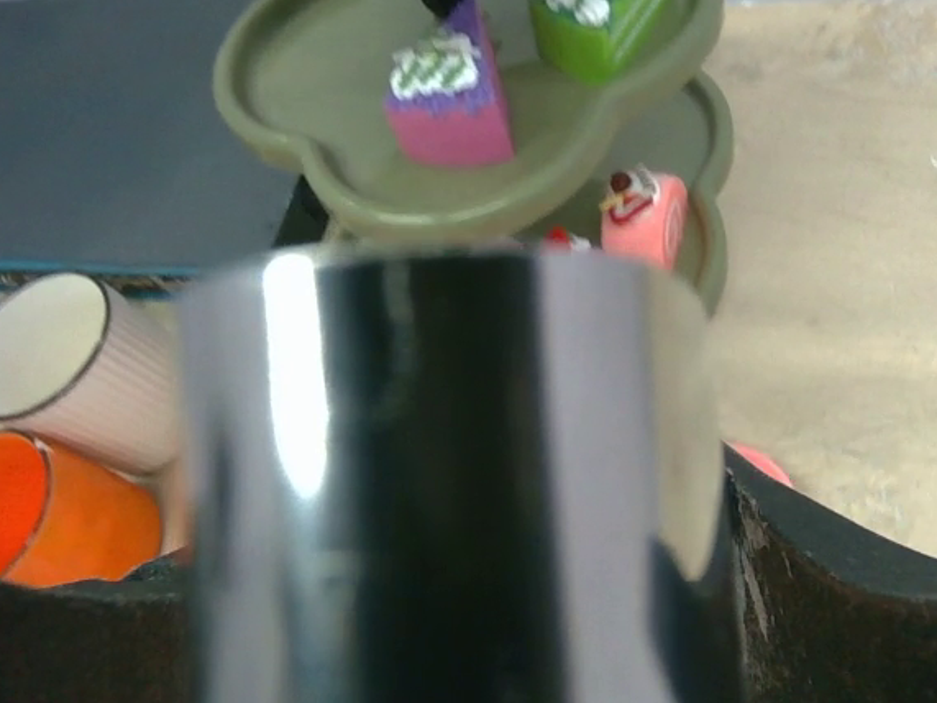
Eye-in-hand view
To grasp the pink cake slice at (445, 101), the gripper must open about 0.048 m.
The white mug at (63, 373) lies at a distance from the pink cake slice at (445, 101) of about 0.263 m.
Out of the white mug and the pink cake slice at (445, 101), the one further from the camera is the white mug.
